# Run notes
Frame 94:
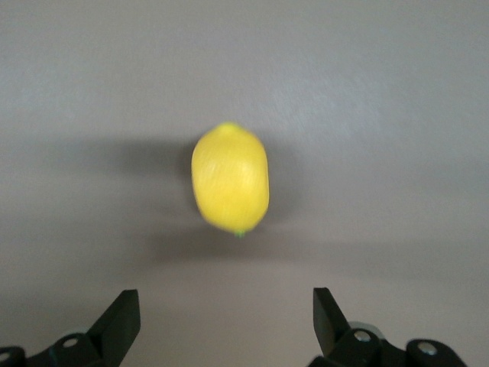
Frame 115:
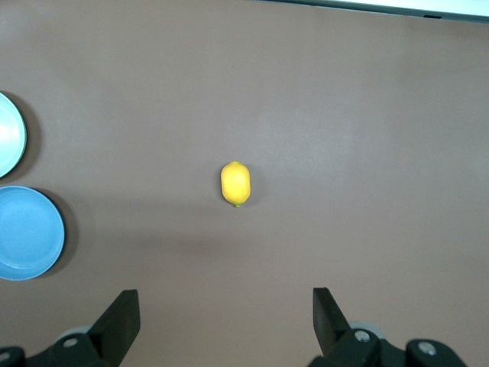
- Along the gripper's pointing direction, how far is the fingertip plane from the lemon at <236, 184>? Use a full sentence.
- The forward distance from the fingertips along the approach axis to the lemon at <236, 184> is 407mm.
